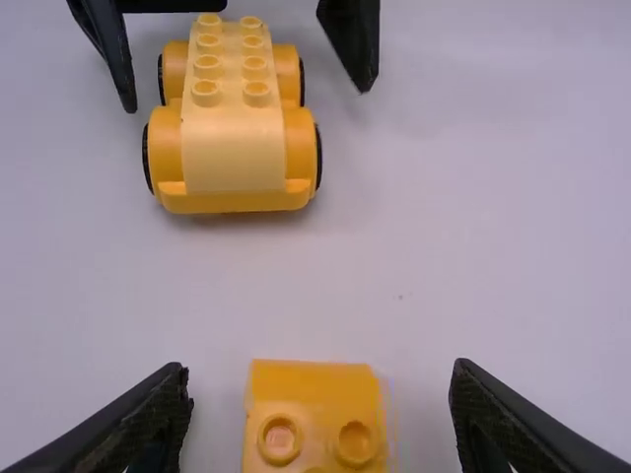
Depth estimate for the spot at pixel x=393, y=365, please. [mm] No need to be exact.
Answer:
119 mm
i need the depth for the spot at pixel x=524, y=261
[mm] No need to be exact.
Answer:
150 mm
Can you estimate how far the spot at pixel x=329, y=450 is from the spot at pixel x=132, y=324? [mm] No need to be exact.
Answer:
72 mm
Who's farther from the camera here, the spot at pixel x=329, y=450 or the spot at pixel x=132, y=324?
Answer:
the spot at pixel x=132, y=324
